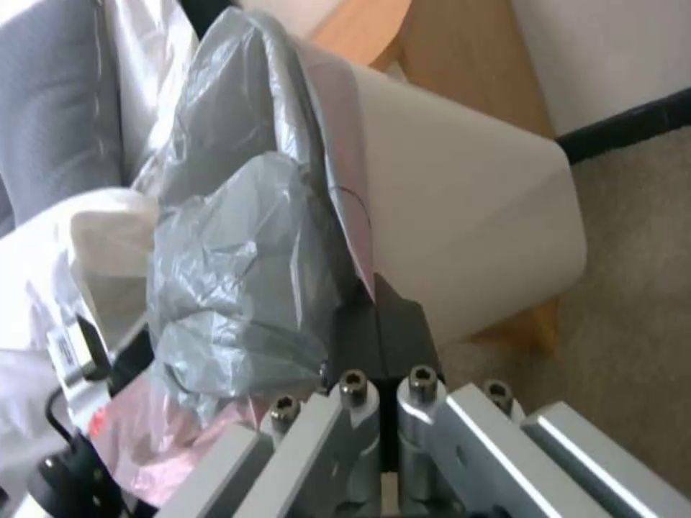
**Is it the point at [100, 28] or the point at [506, 99] that's closer to the camera?**
the point at [506, 99]

**From the camera's point of view, which is nearer: the point at [598, 383] or the point at [480, 351]?**
the point at [598, 383]

**How far off is the point at [82, 289] from whoever took this picture in millimetres? Roughly is fine.**
approximately 387 millimetres

**camera to the point at [28, 83] distance pls
[millimetres] Roughly is fine.**
approximately 605 millimetres

**What depth does the camera see the point at [560, 95] at in millimetres? Roughly is fine.**
approximately 633 millimetres

